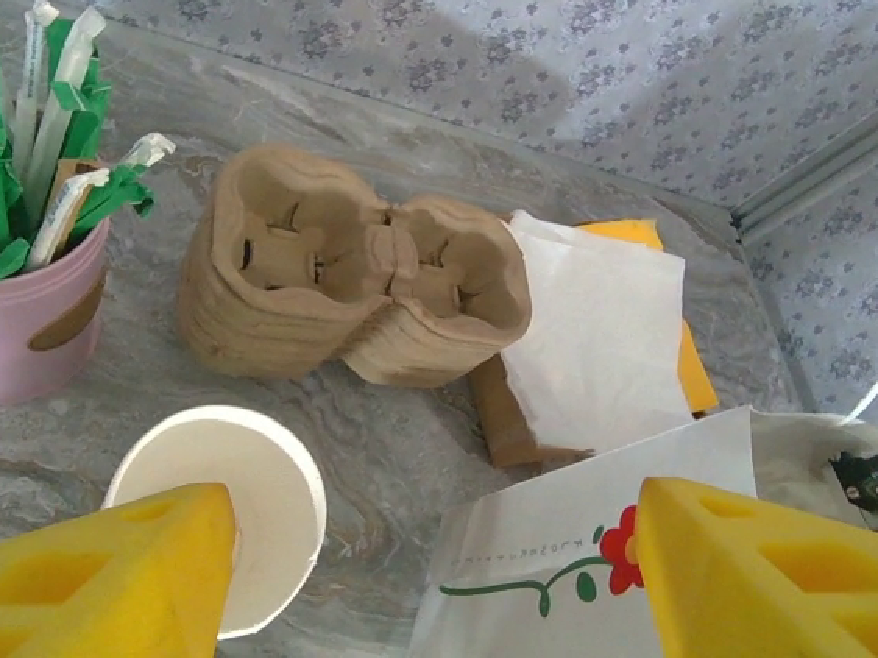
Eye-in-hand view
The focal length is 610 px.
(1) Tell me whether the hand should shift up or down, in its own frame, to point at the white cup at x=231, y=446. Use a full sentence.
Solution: For pointing at the white cup at x=231, y=446, the required vertical shift in the tool frame is down.
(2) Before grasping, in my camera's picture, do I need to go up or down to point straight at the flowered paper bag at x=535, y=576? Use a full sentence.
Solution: To face the flowered paper bag head-on, the arm should shift in its camera frame down.
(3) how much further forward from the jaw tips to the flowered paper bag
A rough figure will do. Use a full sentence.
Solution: Measured along the approach axis, the fingertips are short of the flowered paper bag by 15 cm.
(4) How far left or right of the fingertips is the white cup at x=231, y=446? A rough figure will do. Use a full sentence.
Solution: Taken left-right from the claw, the white cup is located 9 cm to the left.
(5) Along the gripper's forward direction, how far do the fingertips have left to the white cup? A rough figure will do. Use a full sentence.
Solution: Counting only the direction the gripper points, the white cup is ahead of the jaw tips by 15 cm.
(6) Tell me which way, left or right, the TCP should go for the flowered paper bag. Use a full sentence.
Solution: To line up with the flowered paper bag, the gripper must shift right.
